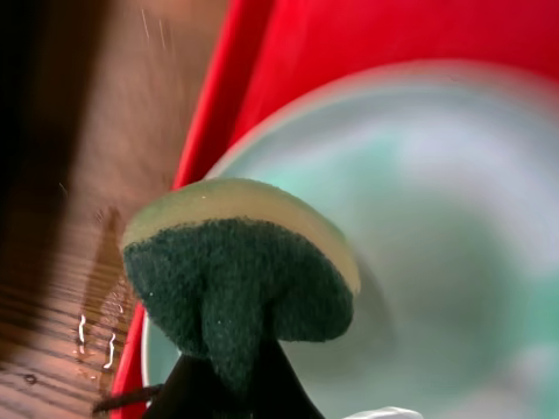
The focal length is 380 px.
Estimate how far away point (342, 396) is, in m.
0.141
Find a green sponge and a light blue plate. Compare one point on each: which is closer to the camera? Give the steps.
Green sponge: at (241, 267), depth ≈ 7.4 cm
Light blue plate: at (459, 184), depth ≈ 13.1 cm
Compare the depths: 7.4 < 13.1
Answer: green sponge
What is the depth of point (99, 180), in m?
0.142
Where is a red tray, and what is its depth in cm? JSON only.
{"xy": [296, 42], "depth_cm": 13.6}
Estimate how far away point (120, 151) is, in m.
0.141
